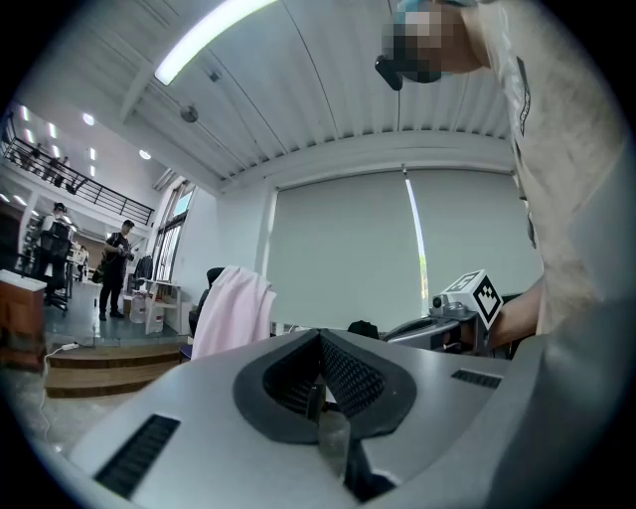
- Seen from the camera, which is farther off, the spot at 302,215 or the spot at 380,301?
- The spot at 302,215.
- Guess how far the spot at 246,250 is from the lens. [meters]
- 1.78 metres.
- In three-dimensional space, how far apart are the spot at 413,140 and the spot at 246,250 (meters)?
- 2.45 metres.
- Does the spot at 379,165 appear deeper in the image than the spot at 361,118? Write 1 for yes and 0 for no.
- 1
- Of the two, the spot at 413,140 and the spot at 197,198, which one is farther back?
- The spot at 197,198.
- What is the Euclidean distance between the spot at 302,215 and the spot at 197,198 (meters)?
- 2.79 metres.
